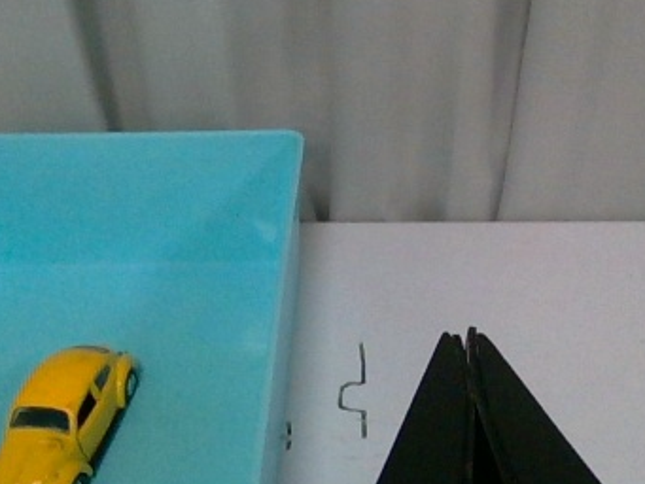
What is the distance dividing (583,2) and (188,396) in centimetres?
33.5

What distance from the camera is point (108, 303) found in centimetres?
51.6

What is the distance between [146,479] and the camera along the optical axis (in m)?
0.403

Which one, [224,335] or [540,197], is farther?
[540,197]

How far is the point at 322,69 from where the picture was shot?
0.512 m

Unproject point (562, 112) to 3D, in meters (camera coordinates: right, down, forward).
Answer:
(0.166, -0.089, 0.505)

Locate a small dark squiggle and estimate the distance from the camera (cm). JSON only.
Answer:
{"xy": [358, 388], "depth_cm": 45.3}

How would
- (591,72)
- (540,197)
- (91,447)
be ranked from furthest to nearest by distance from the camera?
(540,197), (591,72), (91,447)

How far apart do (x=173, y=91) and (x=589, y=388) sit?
1.079 feet

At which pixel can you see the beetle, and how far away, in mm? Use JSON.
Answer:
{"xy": [53, 430], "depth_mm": 384}

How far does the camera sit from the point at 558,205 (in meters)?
0.567

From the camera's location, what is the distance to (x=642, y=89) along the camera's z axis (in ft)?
1.590

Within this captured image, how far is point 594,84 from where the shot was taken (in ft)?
1.595

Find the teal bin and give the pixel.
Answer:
(273,284)

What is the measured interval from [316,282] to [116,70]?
0.199 meters

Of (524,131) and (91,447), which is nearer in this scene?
(91,447)

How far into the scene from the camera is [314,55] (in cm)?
50.6

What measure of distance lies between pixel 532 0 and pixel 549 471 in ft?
1.424

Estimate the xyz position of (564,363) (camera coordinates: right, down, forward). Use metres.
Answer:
(0.150, 0.075, 0.464)

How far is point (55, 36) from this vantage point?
1.593 feet
